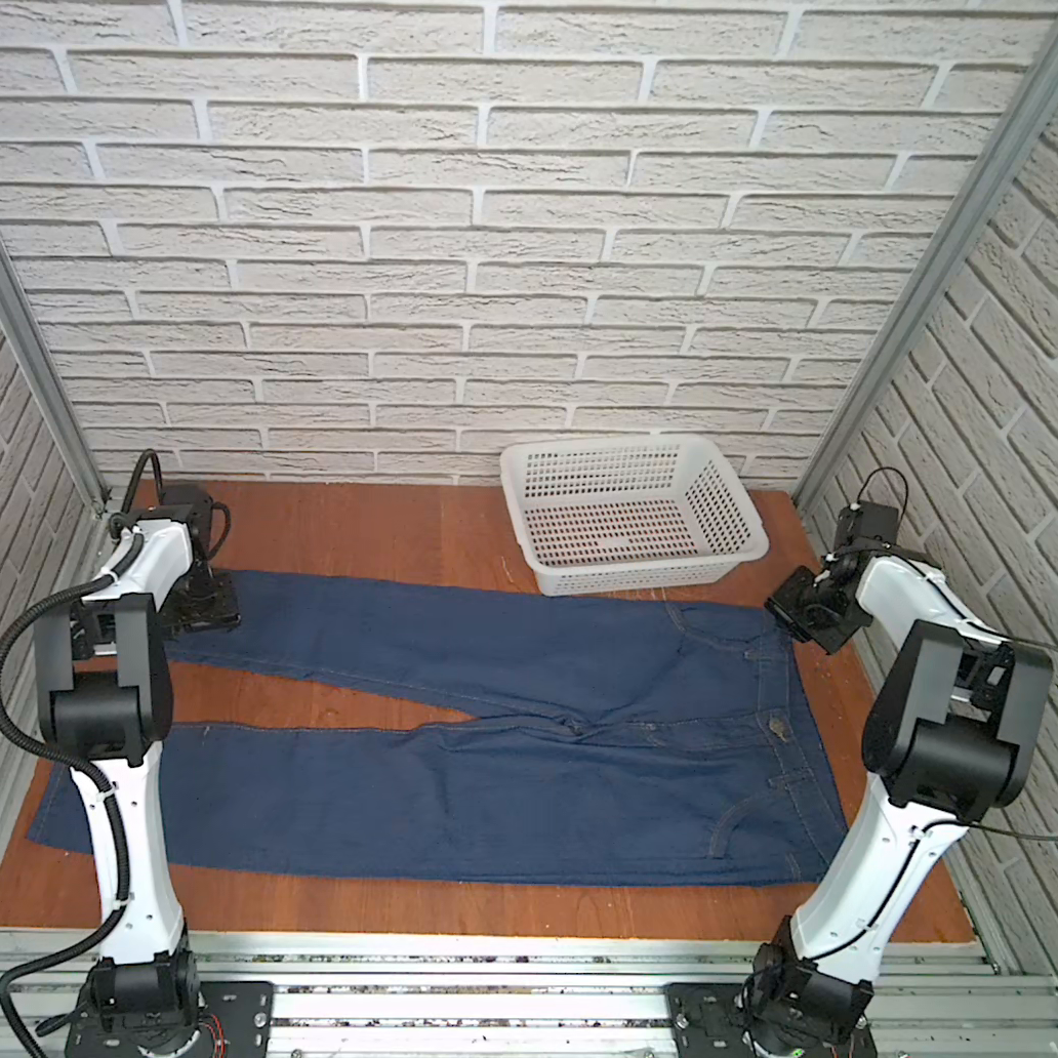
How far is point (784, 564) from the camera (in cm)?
117.3
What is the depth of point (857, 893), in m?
0.619
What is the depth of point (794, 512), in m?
1.269
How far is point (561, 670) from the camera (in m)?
1.009
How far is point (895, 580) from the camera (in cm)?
69.8
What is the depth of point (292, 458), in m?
1.232
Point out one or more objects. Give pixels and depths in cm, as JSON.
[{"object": "white plastic laundry basket", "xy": [662, 512], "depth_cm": 122.9}, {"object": "aluminium base rail frame", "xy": [686, 1005], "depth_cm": 76.5}]
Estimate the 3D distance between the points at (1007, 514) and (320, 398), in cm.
90.0
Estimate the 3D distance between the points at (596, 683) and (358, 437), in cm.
53.7
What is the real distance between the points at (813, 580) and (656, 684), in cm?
23.6
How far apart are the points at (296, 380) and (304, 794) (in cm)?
60.0
